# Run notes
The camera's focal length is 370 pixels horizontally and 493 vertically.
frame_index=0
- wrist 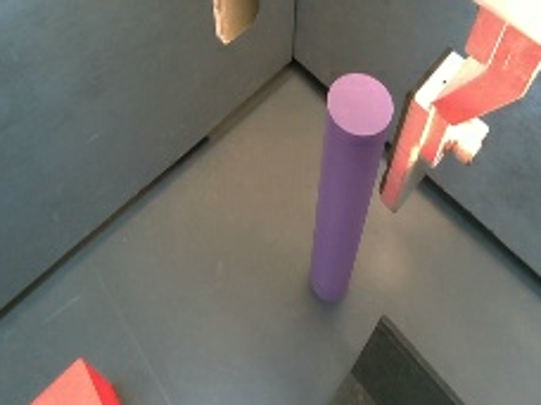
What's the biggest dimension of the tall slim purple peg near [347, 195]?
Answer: around 5.7 in
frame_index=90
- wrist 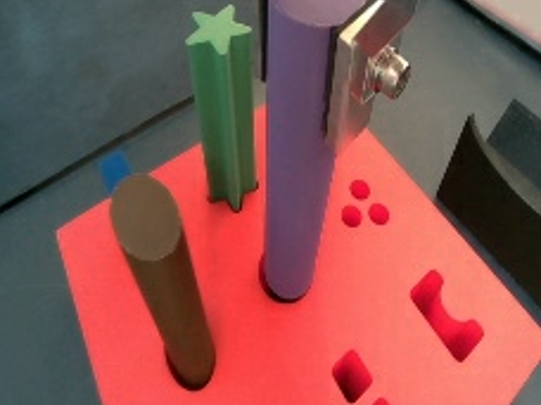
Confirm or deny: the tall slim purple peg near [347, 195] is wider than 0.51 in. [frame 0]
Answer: Yes.
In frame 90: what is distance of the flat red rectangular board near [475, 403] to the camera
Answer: Looks like 8.0 in.
